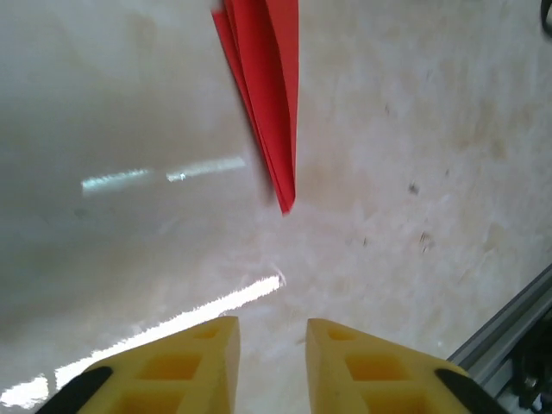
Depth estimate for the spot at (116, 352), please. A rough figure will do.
5 in
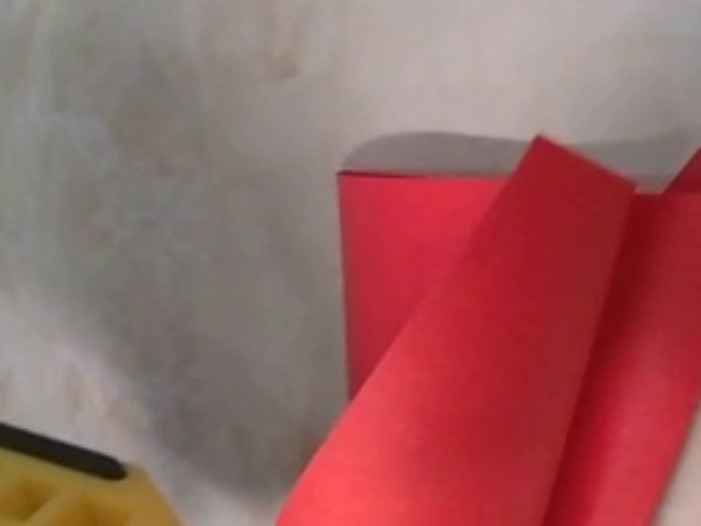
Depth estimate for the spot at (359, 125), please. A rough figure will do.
7 in
